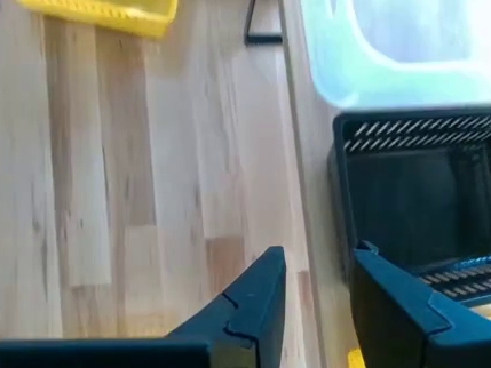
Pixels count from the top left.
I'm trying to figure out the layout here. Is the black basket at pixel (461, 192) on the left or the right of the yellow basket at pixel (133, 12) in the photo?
Right
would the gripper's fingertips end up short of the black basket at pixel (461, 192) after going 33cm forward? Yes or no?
No
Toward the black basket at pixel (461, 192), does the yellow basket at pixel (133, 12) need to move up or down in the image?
Down
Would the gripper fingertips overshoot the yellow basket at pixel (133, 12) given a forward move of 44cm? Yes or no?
Yes
